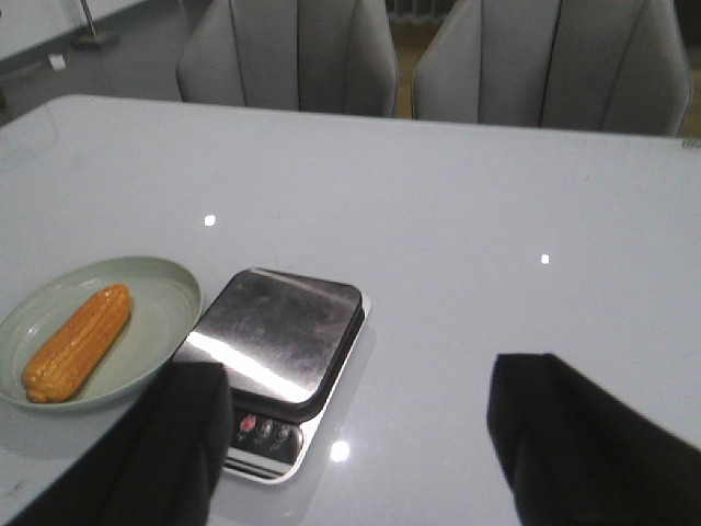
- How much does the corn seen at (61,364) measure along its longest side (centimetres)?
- 12.6cm
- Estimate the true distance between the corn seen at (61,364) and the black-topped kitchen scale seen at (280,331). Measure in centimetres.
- 18.5cm
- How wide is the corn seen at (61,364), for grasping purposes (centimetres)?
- 4.4cm
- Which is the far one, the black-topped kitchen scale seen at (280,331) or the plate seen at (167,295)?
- the plate
